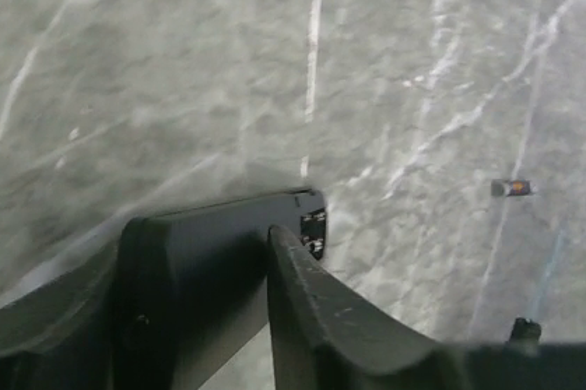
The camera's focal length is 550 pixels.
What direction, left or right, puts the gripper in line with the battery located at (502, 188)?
Relative to my fingers, the battery located at (502, 188) is on my right.
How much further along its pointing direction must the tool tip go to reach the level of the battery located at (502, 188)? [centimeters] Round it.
Along the gripper's pointing direction, the battery located at (502, 188) lies ahead of the fingertips by 13 centimeters.
